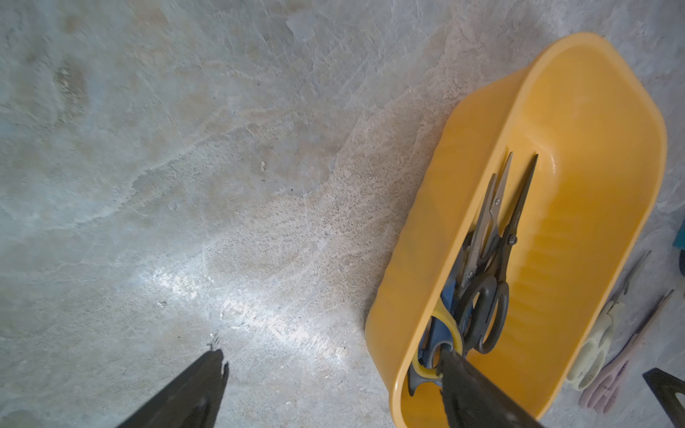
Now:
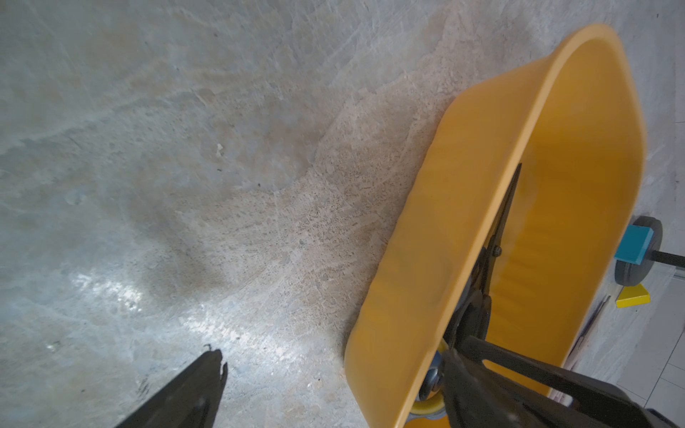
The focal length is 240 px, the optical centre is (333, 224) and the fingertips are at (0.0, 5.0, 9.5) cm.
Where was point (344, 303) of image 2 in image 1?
[364, 284]
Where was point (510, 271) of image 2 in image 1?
[531, 260]
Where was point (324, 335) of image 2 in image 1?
[347, 310]
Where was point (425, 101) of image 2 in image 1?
[430, 109]
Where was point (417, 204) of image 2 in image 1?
[423, 200]
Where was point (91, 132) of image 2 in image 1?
[182, 162]
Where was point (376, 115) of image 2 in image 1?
[385, 125]
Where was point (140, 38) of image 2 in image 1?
[210, 95]
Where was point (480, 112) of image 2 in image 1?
[474, 117]
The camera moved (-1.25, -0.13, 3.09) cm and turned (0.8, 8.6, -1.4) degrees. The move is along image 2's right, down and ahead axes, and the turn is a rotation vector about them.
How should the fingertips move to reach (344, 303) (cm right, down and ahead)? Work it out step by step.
Same point in image 1: (364, 284)
Lens distortion: small
Corrected for the turn = (364, 284) rotated by (-0.8, -8.6, 1.4) degrees = (326, 287)
Parallax in x = 326 - 344 = -18 px
Pixels from centre = 326 - 333 = -7 px
Depth = (focal length × move right - pixels from centre × move ahead) / parallax = (240 × (-1.25) - (-7) × 3.09) / (-18) = (-300 - (-21.63)) / (-18) = -278.37 / (-18) = 15.5 cm
Right of the camera ≈ 0.7 cm
Down from the camera ≈ 4.8 cm
Offset = (right, down, depth) - fingertips = (0.7, 4.8, 15.5) - (0.0, 5.0, 9.5) = (0.7, -0.2, 6.0) cm
Between the fingers? no
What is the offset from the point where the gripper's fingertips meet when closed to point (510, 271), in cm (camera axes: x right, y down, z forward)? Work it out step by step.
Same point in image 1: (531, 260)
Lens distortion: small
Corrected for the turn = (531, 260) rotated by (-0.8, -8.6, 1.4) degrees = (476, 264)
Parallax in x = 476 - 510 = -34 px
Pixels from centre = 476 - 333 = 143 px
Depth = (focal length × move right - pixels from centre × move ahead) / parallax = (240 × (-1.25) - 143 × 3.09) / (-34) = (-300 - 441.87) / (-34) = -741.87 / (-34) = 21.8 cm
Right of the camera ≈ 16.1 cm
Down from the camera ≈ 4.0 cm
Offset = (right, down, depth) - fingertips = (16.1, 4.0, 21.8) - (0.0, 5.0, 9.5) = (16.1, -1.0, 12.3) cm
Between the fingers? no
